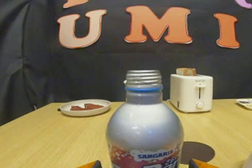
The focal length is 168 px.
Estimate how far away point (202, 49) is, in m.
0.755
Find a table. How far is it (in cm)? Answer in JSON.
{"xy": [23, 150], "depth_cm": 29.4}
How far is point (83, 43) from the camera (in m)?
0.779
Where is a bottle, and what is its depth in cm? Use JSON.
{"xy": [144, 145], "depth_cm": 12.3}
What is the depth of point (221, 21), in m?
0.700
